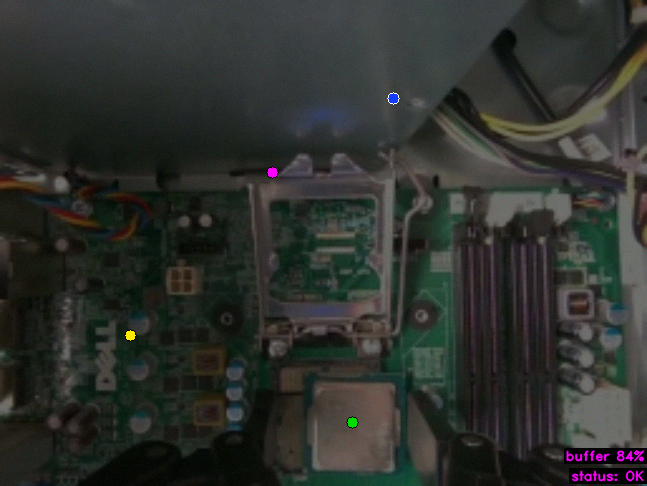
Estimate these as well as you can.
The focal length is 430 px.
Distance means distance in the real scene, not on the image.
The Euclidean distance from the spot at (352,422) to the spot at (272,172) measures 9.9 centimetres.
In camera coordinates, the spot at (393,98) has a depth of 9.6 centimetres.
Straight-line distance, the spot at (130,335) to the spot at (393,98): 12.8 centimetres.
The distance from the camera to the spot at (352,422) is 15.7 centimetres.
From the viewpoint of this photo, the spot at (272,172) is 17.1 centimetres away.
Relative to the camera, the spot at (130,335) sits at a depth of 16.0 centimetres.
